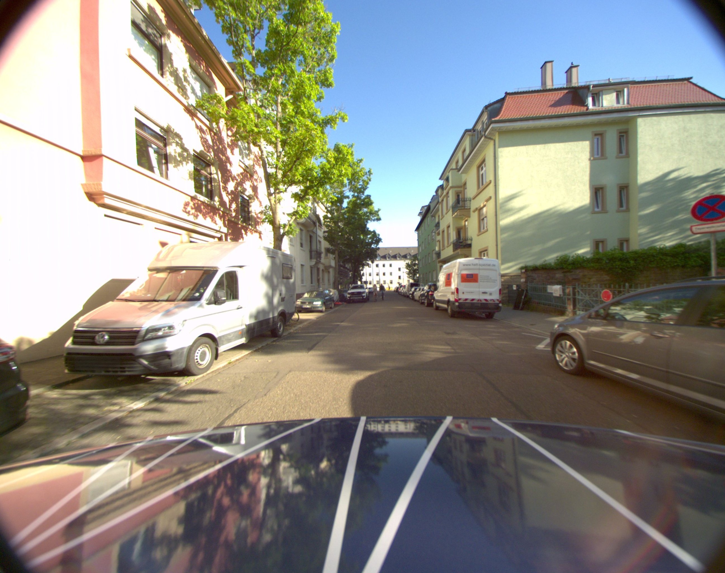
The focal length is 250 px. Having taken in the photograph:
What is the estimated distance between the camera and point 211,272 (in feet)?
17.8

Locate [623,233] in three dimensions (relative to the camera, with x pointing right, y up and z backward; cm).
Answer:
(1591, 345, -1564)

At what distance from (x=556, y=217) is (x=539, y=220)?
1003mm

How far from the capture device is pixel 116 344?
3944mm

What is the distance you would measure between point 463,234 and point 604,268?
11.8m

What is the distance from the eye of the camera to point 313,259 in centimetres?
2777

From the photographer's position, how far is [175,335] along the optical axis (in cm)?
428

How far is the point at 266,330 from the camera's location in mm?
7308

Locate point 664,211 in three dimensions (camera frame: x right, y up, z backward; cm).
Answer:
(1767, 458, -1496)

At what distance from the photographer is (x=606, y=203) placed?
51.4 feet

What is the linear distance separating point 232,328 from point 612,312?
6878 millimetres

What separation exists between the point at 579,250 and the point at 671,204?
539 centimetres

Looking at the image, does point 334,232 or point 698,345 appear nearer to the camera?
point 698,345

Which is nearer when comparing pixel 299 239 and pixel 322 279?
pixel 299 239

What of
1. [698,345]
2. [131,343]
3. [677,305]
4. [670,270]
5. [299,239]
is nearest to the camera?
[698,345]

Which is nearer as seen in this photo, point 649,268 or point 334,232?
point 649,268

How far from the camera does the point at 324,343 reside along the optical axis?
765 centimetres

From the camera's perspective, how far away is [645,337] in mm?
2986

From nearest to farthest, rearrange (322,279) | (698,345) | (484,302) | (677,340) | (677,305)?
(698,345), (677,340), (677,305), (484,302), (322,279)

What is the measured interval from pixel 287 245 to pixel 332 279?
56.4 feet

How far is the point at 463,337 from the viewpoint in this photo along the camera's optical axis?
775cm

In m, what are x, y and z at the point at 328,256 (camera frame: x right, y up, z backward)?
(-4.56, 4.21, -32.74)

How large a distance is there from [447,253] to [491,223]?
320 inches
